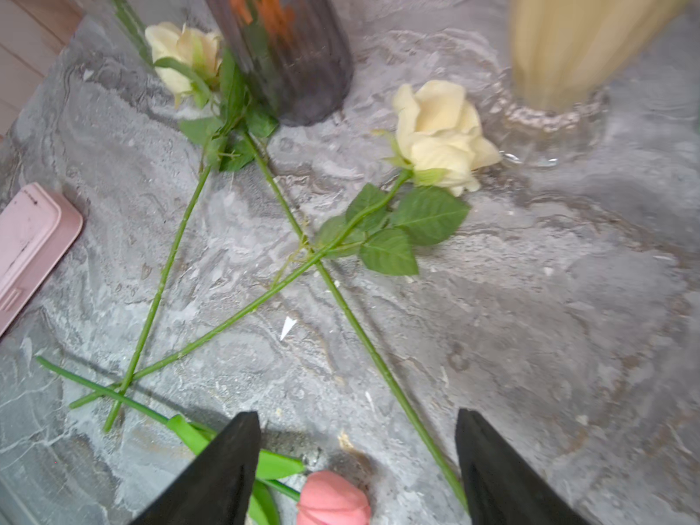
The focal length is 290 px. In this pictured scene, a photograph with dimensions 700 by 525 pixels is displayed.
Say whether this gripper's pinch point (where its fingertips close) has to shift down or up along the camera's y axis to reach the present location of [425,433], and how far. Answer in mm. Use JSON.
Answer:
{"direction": "down", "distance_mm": 52}

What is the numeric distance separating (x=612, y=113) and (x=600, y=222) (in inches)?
3.33

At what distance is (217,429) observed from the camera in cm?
23.7

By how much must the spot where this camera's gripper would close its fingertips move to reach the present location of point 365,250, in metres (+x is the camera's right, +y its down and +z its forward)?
(0.007, -0.058, 0.110)

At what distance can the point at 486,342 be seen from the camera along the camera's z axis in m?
0.199

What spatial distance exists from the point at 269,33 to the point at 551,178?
0.234 m

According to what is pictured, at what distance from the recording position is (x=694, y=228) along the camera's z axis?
0.181 m

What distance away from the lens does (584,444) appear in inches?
6.69

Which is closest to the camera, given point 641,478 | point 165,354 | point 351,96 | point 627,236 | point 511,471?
point 511,471

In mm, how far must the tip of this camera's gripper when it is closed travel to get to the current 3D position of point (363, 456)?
130

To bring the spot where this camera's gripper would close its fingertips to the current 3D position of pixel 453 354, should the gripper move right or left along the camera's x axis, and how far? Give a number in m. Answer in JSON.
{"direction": "right", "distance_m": 0.068}

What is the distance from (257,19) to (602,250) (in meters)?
0.285

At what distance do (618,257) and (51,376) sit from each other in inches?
19.64

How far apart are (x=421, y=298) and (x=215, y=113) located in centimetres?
30.0

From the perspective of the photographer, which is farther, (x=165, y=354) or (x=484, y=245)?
(x=165, y=354)

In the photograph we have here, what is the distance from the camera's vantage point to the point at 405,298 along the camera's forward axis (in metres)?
0.223

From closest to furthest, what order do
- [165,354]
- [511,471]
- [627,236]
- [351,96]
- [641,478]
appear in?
[511,471], [641,478], [627,236], [165,354], [351,96]

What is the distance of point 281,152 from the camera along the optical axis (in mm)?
297

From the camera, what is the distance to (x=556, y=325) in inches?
7.45

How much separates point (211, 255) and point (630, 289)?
0.330 metres

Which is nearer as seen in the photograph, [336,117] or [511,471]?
[511,471]

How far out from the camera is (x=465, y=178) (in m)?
0.197

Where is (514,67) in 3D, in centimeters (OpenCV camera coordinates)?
(10.3, -11.4, 17.9)

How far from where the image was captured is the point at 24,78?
47.8 centimetres

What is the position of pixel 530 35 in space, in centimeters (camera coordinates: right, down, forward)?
(9.5, -11.2, 15.0)

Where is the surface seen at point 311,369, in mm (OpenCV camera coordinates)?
(-30, 77, 229)

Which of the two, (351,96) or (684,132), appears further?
(351,96)
